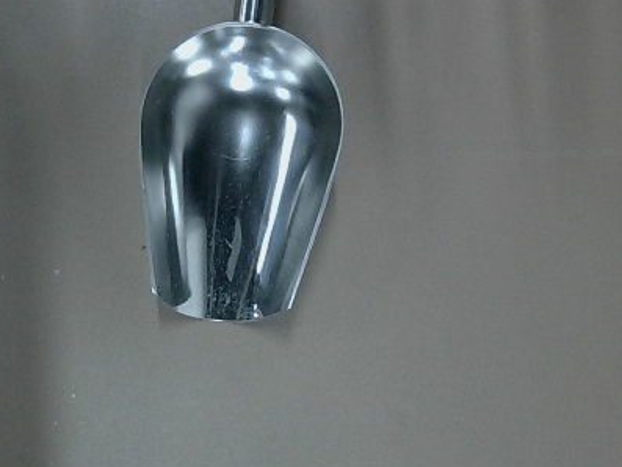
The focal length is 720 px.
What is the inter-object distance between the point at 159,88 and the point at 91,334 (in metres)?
0.130

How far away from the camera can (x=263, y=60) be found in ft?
1.100

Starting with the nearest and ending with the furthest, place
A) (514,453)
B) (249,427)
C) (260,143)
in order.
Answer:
(260,143) < (249,427) < (514,453)

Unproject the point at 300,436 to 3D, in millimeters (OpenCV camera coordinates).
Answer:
(-6, 106, 380)

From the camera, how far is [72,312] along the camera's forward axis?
1.186ft

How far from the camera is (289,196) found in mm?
352

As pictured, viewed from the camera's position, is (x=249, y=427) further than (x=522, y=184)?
No

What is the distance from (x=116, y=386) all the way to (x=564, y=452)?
0.789 ft

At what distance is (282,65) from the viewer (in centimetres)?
33.7

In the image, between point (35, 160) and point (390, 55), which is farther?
point (390, 55)

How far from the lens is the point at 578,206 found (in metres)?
0.409

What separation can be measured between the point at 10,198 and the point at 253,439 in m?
0.176

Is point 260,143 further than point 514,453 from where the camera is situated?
No

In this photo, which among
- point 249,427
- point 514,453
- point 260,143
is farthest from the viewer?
point 514,453

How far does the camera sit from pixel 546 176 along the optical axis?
40.6cm

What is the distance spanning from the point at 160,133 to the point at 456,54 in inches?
6.67

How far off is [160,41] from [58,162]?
0.082 m

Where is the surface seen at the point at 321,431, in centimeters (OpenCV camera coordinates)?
(0.5, 10.3, 38.3)

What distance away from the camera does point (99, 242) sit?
36.5 centimetres

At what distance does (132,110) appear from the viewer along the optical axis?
369 mm

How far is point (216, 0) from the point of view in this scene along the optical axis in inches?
14.87

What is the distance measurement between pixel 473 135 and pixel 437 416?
151 millimetres

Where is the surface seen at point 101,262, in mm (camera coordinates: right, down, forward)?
(-108, 15, 364)
